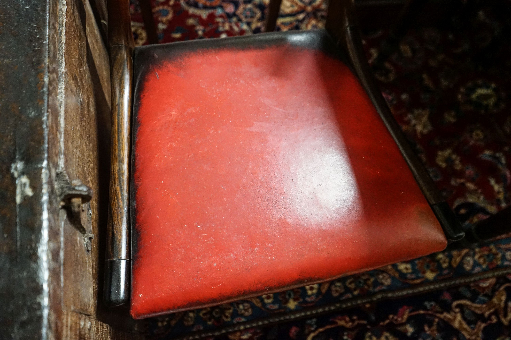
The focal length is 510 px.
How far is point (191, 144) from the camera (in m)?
0.736
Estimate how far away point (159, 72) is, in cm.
80.1
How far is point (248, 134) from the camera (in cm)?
74.9
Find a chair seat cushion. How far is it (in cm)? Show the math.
Pixel: (260, 172)
Opposite edges: (133, 152), (424, 198)
Apparent size = sqrt((424 - 133)^2 + (198 - 152)^2) = 295 px
Real size ≈ 42.0 cm
Distance = focal length * real size / apparent size = 510 * 42.0 / 295 = 72.6 cm
